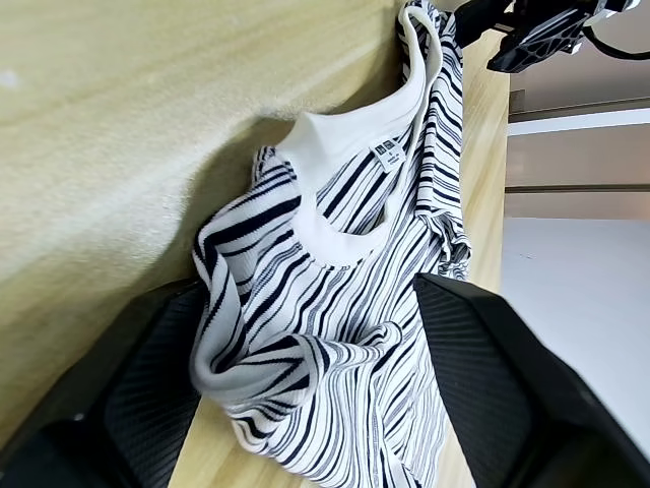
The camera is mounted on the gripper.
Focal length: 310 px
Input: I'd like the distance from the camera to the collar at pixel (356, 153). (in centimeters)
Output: about 13.2 cm
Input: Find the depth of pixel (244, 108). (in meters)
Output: about 0.094 m
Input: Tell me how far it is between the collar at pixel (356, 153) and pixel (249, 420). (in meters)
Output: about 0.107 m
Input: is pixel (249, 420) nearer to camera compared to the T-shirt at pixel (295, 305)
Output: yes
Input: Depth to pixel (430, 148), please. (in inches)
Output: about 7.7 in
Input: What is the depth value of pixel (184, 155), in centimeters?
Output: about 8.2 cm
